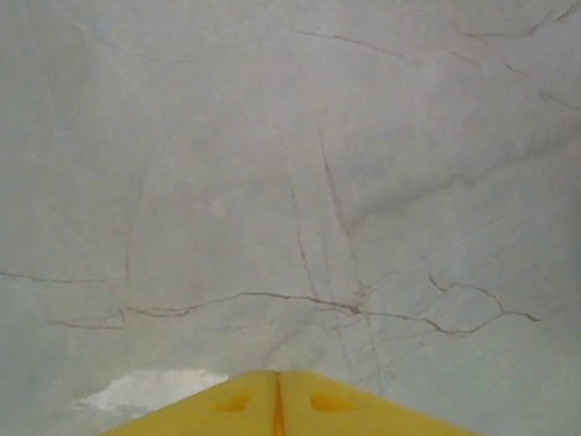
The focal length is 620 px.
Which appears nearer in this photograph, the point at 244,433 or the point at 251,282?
the point at 244,433

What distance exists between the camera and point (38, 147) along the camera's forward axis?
95mm

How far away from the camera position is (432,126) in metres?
0.126

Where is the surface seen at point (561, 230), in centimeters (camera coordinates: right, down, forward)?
(6.4, 0.3, 14.8)

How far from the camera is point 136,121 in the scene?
10.0 cm

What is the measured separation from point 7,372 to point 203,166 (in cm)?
4.6

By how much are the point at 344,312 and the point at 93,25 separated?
0.236 feet

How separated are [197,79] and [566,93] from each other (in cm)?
8.6

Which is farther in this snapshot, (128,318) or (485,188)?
(485,188)

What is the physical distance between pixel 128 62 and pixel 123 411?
0.200 feet

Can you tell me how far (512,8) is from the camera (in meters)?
0.128

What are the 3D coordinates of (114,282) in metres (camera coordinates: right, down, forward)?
(-0.030, 0.011, 0.105)

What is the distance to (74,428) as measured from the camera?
10.8cm

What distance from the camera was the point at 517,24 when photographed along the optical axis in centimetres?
12.9

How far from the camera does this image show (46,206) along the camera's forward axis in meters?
0.097

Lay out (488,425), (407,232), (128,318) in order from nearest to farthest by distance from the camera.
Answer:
(128,318) → (407,232) → (488,425)

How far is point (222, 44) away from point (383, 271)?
56mm

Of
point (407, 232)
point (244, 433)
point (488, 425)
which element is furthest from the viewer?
point (488, 425)

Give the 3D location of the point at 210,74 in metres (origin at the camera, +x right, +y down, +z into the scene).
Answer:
(-0.014, -0.024, 0.104)

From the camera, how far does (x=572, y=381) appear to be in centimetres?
16.2

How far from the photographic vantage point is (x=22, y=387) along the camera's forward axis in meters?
0.102

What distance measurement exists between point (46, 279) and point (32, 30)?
3.9cm

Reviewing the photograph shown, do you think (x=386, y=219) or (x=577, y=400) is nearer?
(x=386, y=219)
